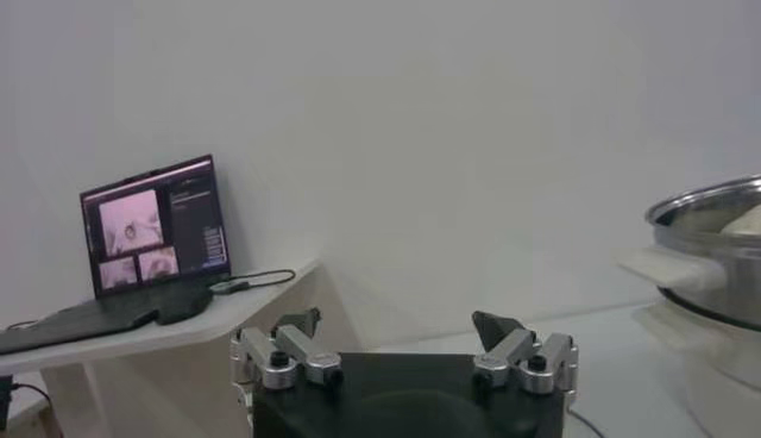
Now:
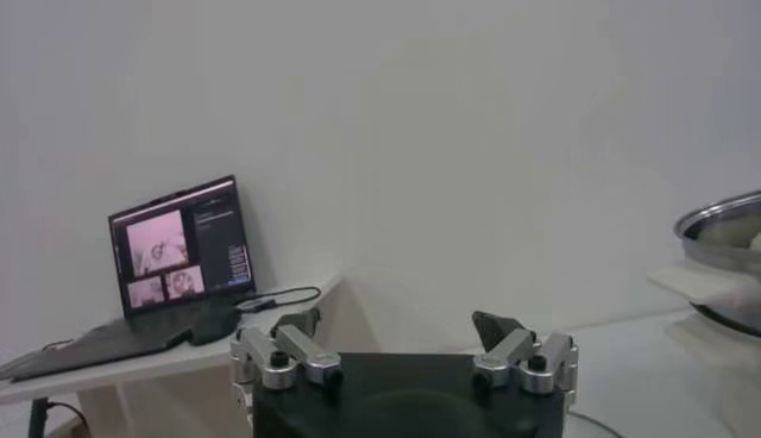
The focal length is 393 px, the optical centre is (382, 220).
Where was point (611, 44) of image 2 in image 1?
[595, 34]
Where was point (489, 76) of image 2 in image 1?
[473, 62]
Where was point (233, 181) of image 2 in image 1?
[210, 161]
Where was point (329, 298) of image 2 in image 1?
[305, 281]
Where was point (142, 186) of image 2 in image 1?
[115, 163]
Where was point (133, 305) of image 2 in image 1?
[105, 285]
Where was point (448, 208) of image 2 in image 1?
[428, 195]
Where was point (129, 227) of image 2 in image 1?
[101, 206]
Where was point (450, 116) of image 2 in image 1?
[432, 100]
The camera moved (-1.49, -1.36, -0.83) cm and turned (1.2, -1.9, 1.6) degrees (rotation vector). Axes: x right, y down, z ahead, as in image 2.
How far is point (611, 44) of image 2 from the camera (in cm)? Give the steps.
Match in image 1: (595, 34)
Lens distortion: small
Without the rotation = (595, 34) rotated by (-1.2, 1.9, -1.6) degrees = (605, 35)
Parallax in y = 35 − 44 = -9 px, too small to triangulate
Depth by eye ≈ 65.2 cm
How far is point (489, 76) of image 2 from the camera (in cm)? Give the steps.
Match in image 1: (473, 62)
Lens distortion: small
Without the rotation = (473, 62) rotated by (-1.2, 1.9, -1.6) degrees = (482, 68)
Parallax in y = 68 − 76 = -8 px, too small to triangulate
Depth by eye ≈ 71.0 cm
